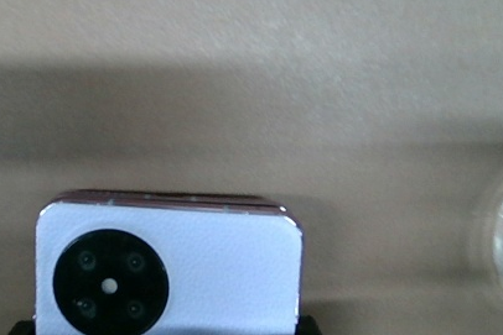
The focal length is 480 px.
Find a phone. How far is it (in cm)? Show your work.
Location: (167, 293)
Endpoints: (36, 321), (295, 325)
Size in pixels = √((295 − 36)² + (325 − 321)²) = 259 px
Physical size ≈ 7.0 cm
Distance from the camera = focal length × physical size / size in pixels = 480 × 7.0 / 259 = 13.0 cm
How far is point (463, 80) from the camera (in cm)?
14.2
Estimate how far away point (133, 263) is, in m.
0.124
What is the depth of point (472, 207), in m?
0.149
